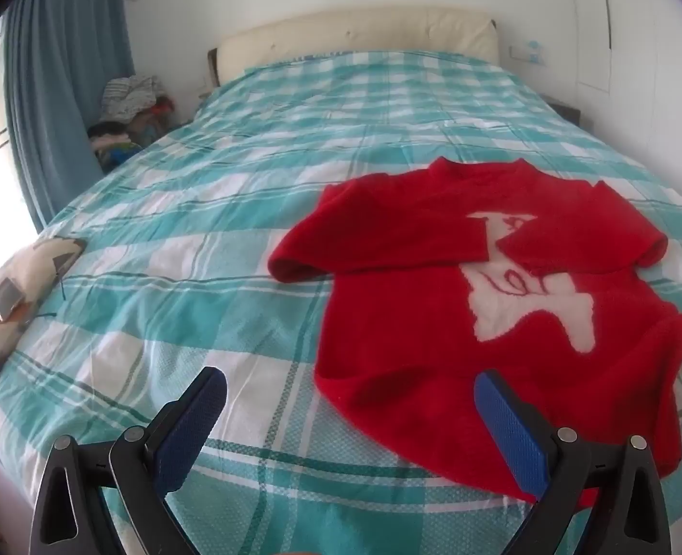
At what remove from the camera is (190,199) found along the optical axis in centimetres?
45.9

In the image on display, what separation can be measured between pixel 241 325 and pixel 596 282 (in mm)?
339

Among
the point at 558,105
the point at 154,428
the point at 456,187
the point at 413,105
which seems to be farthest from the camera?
the point at 558,105

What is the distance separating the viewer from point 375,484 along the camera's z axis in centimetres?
13.8

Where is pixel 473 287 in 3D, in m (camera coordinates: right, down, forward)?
(0.112, 0.008, 0.234)

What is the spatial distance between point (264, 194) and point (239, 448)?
34.4cm

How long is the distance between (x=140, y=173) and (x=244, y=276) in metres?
0.746

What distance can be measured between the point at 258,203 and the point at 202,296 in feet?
0.552

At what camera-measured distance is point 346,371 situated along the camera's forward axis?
196 millimetres

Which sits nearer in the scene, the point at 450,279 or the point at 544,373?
the point at 544,373

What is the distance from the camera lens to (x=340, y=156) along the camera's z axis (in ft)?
1.573

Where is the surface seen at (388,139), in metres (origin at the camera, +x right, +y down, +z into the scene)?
(0.093, -0.273, 0.537)

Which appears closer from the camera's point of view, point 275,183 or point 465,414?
point 465,414

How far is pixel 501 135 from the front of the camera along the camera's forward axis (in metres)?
0.535

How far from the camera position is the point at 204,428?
3.41 inches

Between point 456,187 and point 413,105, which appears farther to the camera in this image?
point 413,105

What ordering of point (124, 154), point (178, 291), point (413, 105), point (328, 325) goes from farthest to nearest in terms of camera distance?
point (124, 154) → point (413, 105) → point (178, 291) → point (328, 325)

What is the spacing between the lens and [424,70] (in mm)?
1114

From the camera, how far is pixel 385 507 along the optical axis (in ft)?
0.414

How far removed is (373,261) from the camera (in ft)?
0.914

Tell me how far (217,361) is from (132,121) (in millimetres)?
2180

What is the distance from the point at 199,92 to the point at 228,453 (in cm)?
226.4

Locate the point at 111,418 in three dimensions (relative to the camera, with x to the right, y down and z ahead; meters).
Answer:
(-0.200, 0.119, 0.178)
